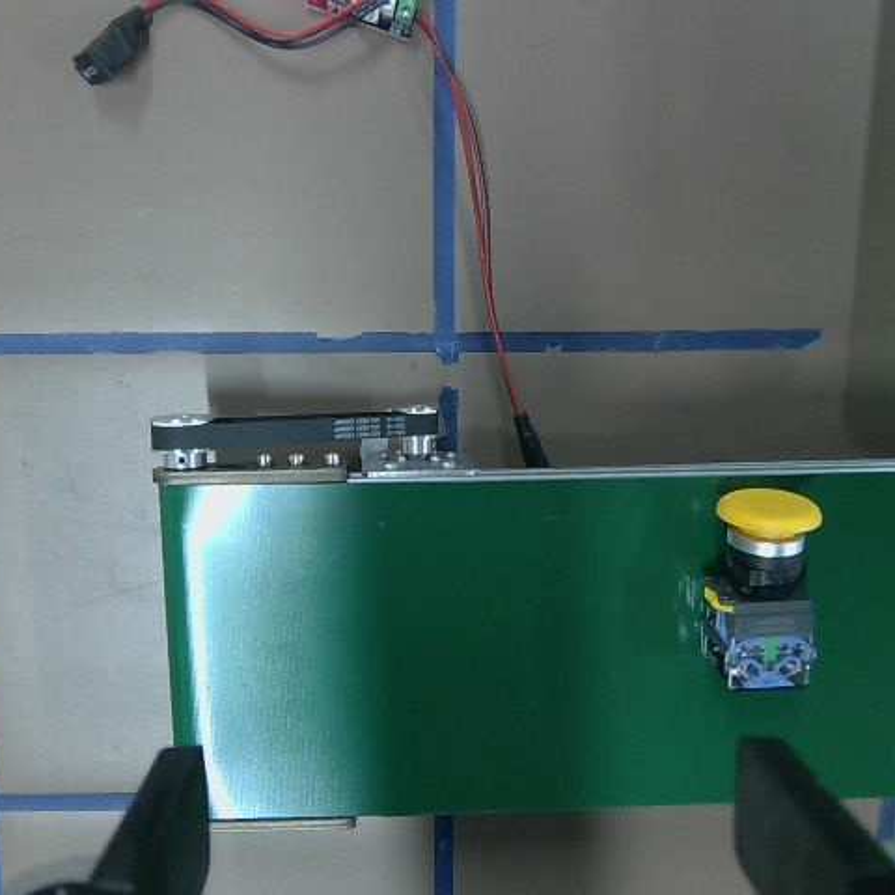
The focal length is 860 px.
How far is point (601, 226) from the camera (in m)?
0.418
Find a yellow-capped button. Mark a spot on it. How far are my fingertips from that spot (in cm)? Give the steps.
Where the fingertips would meet: pixel (463, 760), depth ≈ 16.0 cm
Yellow-capped button: pixel (767, 513), depth ≈ 34.6 cm
Forward = object depth − fingertip depth = 34.6 − 16.0 = 18.6 cm
Right of the fingertips ≈ 13.6 cm
Down from the fingertips ≈ -3.1 cm
Straight-line distance = √(forward² + right² + down²) = √(18.6² + 13.6² + (-3.1)²) = 23.2 cm
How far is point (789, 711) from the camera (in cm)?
37.7
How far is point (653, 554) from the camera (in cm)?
36.5
